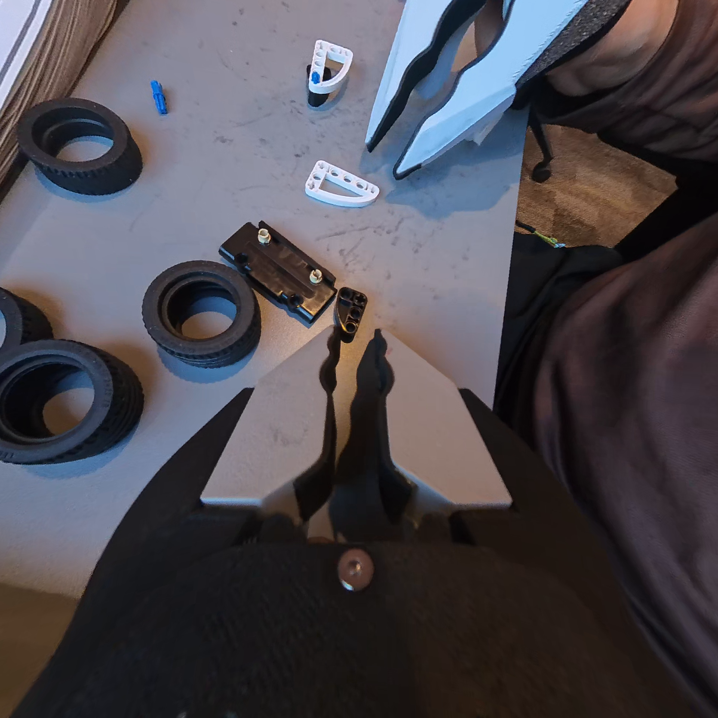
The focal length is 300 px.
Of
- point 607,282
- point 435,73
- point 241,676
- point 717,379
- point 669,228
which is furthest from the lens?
point 669,228

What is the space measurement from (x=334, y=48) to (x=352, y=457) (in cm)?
24.8

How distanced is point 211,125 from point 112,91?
0.166 ft

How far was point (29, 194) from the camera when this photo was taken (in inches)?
5.45

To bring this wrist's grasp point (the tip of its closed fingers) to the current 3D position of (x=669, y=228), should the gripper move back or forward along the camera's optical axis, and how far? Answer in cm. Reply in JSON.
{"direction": "forward", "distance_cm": 19.4}

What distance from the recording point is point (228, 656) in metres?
0.041

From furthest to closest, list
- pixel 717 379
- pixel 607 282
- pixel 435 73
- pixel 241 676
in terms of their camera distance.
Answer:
1. pixel 607 282
2. pixel 435 73
3. pixel 717 379
4. pixel 241 676

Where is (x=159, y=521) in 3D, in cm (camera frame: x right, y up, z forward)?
(-4.0, -3.2, 6.0)

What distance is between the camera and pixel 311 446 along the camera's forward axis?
2.98 inches

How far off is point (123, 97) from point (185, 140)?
0.039 metres

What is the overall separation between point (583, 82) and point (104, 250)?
309mm

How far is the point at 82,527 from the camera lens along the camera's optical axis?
0.114 m

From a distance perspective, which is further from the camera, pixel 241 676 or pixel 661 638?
pixel 661 638

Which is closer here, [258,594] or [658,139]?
[258,594]

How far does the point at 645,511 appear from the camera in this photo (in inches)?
6.52

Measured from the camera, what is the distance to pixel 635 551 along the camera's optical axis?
0.553ft

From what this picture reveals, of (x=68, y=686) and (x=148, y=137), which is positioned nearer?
(x=68, y=686)

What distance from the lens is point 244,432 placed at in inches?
3.13

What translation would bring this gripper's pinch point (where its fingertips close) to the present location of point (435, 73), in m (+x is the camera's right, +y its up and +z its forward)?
(0.046, 0.156, 0.028)

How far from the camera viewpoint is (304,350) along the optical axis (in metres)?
0.113

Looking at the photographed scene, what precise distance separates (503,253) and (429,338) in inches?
3.29

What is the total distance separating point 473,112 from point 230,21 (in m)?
0.171

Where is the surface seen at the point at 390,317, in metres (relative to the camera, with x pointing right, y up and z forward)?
(0.017, 0.023, 0.165)

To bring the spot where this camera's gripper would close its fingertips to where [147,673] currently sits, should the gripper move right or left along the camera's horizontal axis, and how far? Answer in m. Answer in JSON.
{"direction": "left", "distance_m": 0.028}

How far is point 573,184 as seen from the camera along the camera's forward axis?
1.268m

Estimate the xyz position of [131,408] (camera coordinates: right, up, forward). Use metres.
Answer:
(-0.089, -0.019, 0.118)

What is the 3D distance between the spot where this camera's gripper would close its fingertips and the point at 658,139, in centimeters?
32.2
